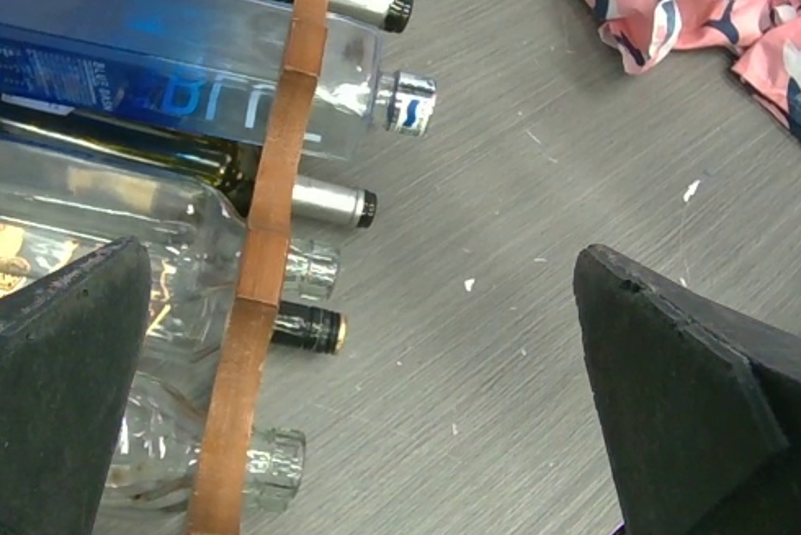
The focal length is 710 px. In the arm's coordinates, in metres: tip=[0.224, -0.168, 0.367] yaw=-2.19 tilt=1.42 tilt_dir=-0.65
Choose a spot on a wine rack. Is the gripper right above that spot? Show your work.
Wine rack: pixel (296, 98)
Spot straight below the gripper: (280, 433)
Gap right in the image ≈ -0.009 m, ignoring height (the point only appears right of the landing spot because of the viewpoint)
Gap up in the image ≈ 0.108 m
Image right, in the arm's axes = (cos(yaw), sin(yaw)) = (cos(-2.19), sin(-2.19)) = (-0.580, -0.814)
Image up, in the arm's axes = (-sin(yaw), cos(yaw)) = (0.814, -0.580)
Move = gap right * image right + gap up * image up = -0.009 * (-0.580, -0.814) + 0.108 * (0.814, -0.580) = (0.093, -0.055) m
Goal = tip + move = (0.224, -0.168) + (0.093, -0.055) = (0.317, -0.223) m
Distance to move = sqrt(0.093^2 + (-0.055)^2) = 0.108 m
Lined up (within 0.02 m)? 0.108 >= 0.02, so no
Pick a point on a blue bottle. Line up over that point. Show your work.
Blue bottle: pixel (53, 35)
Spot straight below the gripper: (280, 433)
Gap right in the image ≈ -0.126 m
Gap up in the image ≈ 0.170 m
Image right, in the arm's axes = (cos(yaw), sin(yaw)) = (cos(-2.19), sin(-2.19)) = (-0.580, -0.814)
Image up, in the arm's axes = (-sin(yaw), cos(yaw)) = (0.814, -0.580)
Move = gap right * image right + gap up * image up = -0.126 * (-0.580, -0.814) + 0.170 * (0.814, -0.580) = (0.211, 0.004) m
Goal = tip + move = (0.224, -0.168) + (0.211, 0.004) = (0.435, -0.164) m
Distance to move = sqrt(0.211^2 + 0.004^2) = 0.211 m
Already lined up (within 0.02 m)? 0.211 >= 0.02, so no
